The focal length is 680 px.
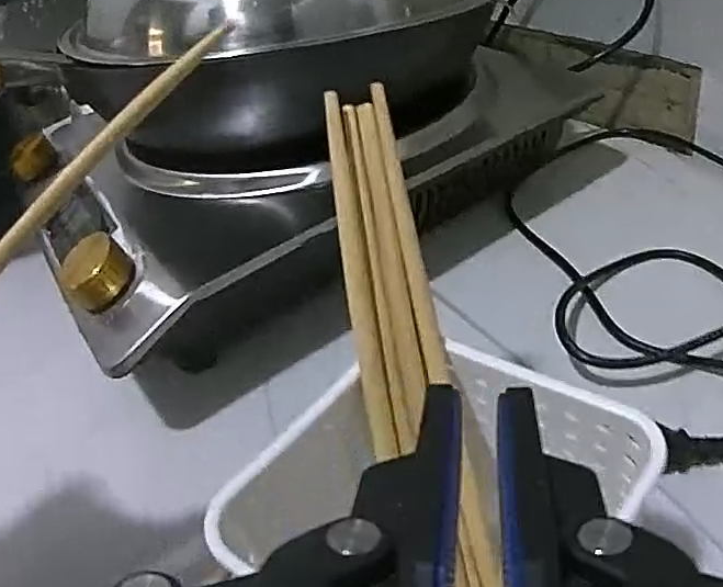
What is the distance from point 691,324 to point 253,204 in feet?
0.877

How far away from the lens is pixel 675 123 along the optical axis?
1.706ft

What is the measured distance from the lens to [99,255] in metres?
0.338

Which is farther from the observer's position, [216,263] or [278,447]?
[216,263]

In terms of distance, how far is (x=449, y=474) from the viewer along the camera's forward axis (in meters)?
0.095

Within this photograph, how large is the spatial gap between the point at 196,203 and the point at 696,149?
404 mm

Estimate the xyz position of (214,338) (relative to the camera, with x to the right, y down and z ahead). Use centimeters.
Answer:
(-8.6, 2.7, 38.9)

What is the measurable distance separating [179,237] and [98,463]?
0.137m

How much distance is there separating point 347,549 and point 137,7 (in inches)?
14.97

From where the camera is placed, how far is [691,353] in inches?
13.21

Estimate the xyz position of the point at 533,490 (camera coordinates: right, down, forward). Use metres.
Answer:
(0.024, 0.029, 0.092)

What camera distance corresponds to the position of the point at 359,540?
8.2 centimetres

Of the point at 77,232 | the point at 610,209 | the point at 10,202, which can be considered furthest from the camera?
the point at 10,202

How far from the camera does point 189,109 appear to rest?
358 millimetres

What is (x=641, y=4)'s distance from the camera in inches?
19.37

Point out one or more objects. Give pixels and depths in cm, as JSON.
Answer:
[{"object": "basket", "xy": [268, 492], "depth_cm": 19.3}]

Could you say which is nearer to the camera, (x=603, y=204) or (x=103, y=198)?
(x=103, y=198)

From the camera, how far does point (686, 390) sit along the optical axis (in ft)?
1.076
